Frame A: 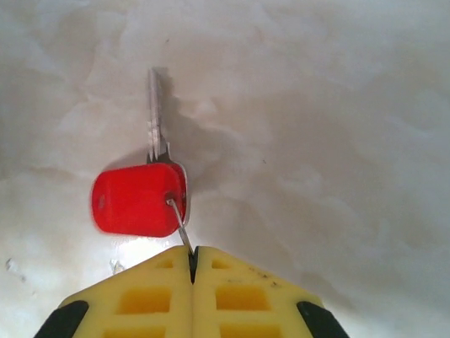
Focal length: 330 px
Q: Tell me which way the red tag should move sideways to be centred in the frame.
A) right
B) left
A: A
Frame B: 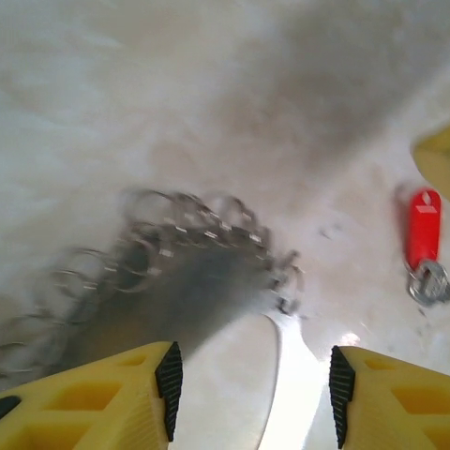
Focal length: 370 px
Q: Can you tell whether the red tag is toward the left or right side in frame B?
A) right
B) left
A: A
